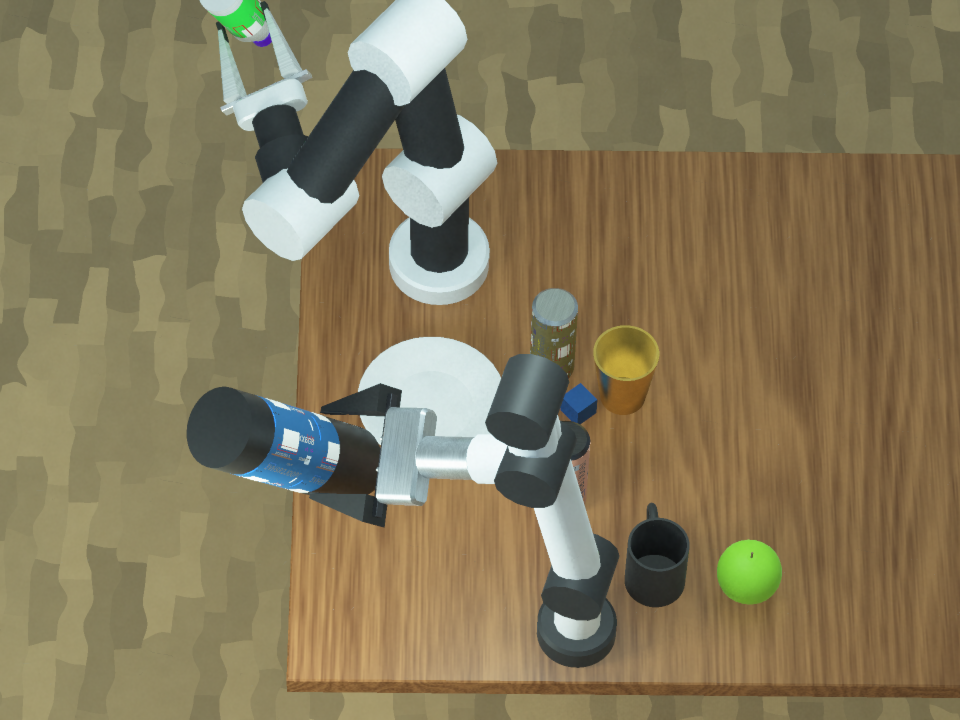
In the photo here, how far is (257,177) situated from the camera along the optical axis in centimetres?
539.3

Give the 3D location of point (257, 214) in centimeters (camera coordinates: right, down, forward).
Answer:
(-25.4, -16.6, 426.8)

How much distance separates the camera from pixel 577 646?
4186mm

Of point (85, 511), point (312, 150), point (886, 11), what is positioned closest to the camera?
point (312, 150)

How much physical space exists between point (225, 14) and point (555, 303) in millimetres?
508

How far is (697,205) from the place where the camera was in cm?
455.5

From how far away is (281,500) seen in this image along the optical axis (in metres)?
5.102

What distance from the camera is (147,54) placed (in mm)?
5510

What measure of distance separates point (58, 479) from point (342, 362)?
82.0 centimetres

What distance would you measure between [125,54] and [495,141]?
0.566 m

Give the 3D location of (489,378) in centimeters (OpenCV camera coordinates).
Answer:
(1.1, 2.2, 439.8)

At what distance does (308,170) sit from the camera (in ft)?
13.901

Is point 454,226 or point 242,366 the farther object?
point 242,366

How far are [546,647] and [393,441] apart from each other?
0.351 meters

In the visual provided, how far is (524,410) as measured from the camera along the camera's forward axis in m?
3.810

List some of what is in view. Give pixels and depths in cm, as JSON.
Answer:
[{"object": "bottle", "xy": [281, 444], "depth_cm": 397.6}, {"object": "can", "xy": [555, 327], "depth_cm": 430.5}]

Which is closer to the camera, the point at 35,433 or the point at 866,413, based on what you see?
the point at 866,413

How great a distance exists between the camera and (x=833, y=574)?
428.0 centimetres
